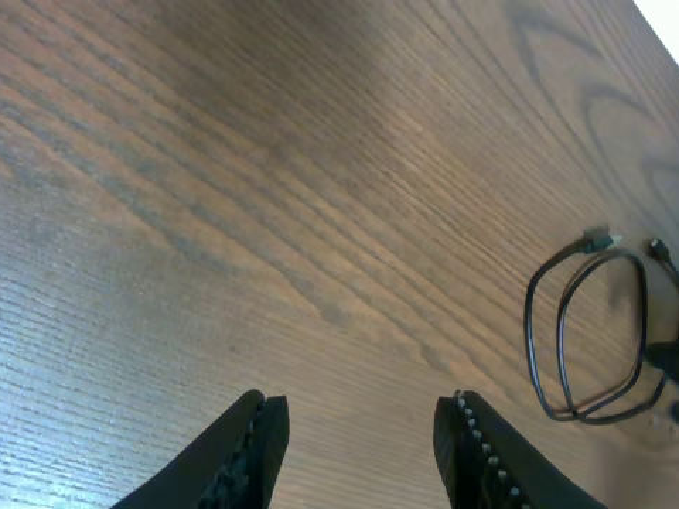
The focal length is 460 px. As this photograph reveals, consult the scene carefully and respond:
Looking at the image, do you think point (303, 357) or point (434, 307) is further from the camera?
point (434, 307)

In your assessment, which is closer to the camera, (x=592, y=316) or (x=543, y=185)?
(x=543, y=185)

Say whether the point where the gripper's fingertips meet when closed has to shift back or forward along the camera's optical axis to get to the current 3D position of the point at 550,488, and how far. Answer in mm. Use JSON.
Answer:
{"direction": "back", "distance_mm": 37}

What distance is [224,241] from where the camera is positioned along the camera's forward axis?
0.793ft

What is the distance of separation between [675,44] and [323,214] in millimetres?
379

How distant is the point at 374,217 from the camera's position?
28.0 cm

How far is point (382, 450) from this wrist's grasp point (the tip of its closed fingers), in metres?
0.23

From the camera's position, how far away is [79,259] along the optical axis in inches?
8.41

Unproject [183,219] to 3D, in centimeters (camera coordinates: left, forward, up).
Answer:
(7.7, 23.2, 1.7)

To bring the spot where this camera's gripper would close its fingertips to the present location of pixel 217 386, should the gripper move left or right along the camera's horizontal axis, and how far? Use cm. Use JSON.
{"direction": "left", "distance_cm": 6.8}

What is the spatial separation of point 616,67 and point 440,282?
0.25 m

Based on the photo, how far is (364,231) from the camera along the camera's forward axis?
0.912 feet

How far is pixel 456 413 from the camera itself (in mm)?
91

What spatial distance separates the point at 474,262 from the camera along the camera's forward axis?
320mm

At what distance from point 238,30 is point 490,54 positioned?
0.569ft

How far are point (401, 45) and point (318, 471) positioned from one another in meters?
0.26

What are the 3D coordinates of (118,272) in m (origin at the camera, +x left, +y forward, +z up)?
(0.104, 0.221, -0.008)

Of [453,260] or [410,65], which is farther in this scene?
[453,260]

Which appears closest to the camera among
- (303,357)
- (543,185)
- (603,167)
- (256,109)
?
(256,109)

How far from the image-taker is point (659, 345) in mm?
347

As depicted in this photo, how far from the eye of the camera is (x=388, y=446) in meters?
0.30

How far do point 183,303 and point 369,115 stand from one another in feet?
0.49

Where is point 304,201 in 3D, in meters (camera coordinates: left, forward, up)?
(0.019, 0.259, 0.030)

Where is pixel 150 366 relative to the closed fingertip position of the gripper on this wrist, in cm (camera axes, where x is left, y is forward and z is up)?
(9.7, 13.6, -2.2)

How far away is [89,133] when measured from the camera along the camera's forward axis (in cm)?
21.1

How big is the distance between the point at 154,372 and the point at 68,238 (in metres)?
0.07

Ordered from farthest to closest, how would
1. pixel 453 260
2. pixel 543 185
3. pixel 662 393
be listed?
pixel 662 393
pixel 543 185
pixel 453 260
